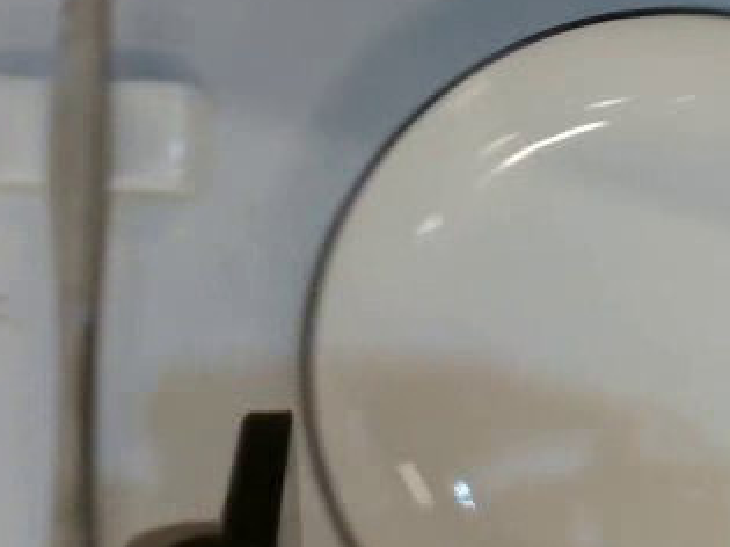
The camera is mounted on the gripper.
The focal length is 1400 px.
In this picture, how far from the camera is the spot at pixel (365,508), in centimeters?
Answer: 36.0
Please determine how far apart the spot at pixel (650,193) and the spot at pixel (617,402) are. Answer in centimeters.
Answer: 5.5
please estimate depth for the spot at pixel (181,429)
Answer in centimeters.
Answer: 39.2
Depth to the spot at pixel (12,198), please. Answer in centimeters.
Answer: 40.2
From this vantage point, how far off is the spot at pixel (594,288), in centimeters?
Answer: 36.8
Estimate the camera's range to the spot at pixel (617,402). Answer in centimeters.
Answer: 36.7
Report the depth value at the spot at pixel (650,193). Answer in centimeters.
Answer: 36.5
